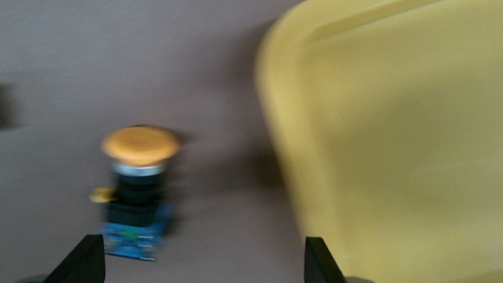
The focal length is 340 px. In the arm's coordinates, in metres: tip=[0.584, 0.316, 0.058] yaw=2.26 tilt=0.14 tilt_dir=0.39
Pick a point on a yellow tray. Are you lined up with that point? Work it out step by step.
Yellow tray: at (406, 129)
Going straight down, the gripper lands at: (218, 186)
Gap right in the image ≈ 0.119 m
Gap up in the image ≈ 0.041 m
Image right, in the arm's axes = (cos(yaw), sin(yaw)) = (cos(2.26), sin(2.26)) = (-0.636, 0.772)
Image up, in the arm's axes = (-sin(yaw), cos(yaw)) = (-0.772, -0.636)
Move = gap right * image right + gap up * image up = 0.119 * (-0.636, 0.772) + 0.041 * (-0.772, -0.636) = (-0.107, 0.066) m
Target = tip + move = (0.584, 0.316) + (-0.107, 0.066) = (0.477, 0.382) m
Distance to move = sqrt((-0.107)^2 + 0.066^2) = 0.126 m
Lined up (within 0.02 m)? 0.126 >= 0.02, so no
